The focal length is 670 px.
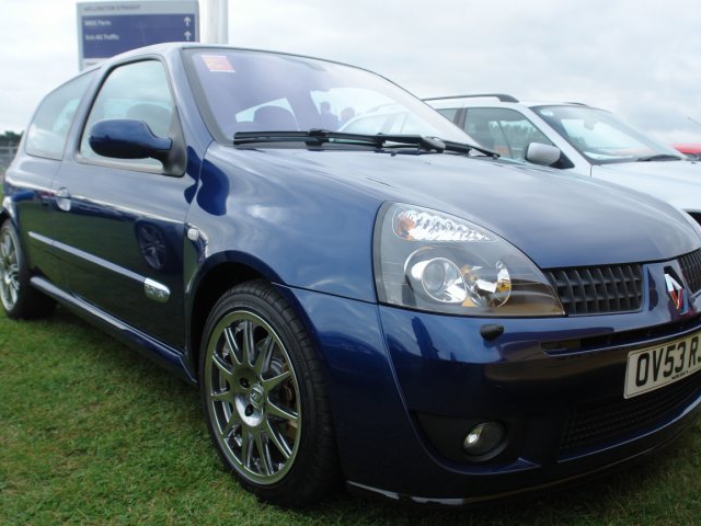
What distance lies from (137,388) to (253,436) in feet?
3.55

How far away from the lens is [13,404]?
267cm

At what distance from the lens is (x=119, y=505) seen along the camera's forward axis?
76.6 inches

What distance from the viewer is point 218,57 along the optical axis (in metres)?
2.68

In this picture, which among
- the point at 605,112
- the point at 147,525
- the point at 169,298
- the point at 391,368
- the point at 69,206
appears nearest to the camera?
the point at 391,368

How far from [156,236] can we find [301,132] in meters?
0.64

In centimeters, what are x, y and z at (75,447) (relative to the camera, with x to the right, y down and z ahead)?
(-95, 64, 230)

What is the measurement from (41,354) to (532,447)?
261cm

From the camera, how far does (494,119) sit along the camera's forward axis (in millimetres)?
5092

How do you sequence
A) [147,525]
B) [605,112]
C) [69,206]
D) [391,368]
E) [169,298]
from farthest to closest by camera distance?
[605,112]
[69,206]
[169,298]
[147,525]
[391,368]

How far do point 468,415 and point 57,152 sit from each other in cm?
271

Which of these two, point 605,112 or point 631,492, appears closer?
point 631,492

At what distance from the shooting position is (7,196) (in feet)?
12.8

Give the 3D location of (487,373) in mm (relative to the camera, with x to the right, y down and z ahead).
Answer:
(309, 248, 1500)

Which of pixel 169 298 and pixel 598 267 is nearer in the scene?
pixel 598 267

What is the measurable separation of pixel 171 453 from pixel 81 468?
0.28m

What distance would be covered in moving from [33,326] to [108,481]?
82.4 inches

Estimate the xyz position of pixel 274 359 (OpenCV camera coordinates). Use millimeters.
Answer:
(-216, 275, 1888)

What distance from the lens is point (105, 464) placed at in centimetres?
218

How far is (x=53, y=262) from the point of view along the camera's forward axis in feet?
10.8

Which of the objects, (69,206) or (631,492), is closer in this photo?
(631,492)

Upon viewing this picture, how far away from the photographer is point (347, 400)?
1.64 m

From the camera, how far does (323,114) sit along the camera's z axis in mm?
2633
